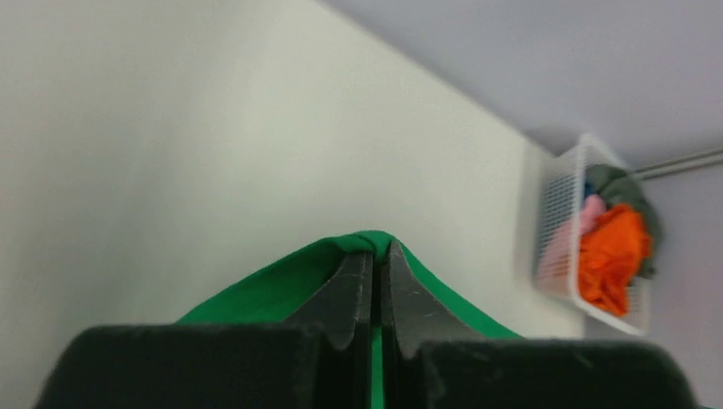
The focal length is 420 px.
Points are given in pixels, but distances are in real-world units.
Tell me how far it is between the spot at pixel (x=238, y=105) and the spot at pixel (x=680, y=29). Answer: Approximately 621 mm
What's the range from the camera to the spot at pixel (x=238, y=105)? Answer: Approximately 542 mm
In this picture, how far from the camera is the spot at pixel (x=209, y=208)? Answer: Approximately 498 mm
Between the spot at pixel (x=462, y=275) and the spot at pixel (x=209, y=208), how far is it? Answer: Approximately 415 mm
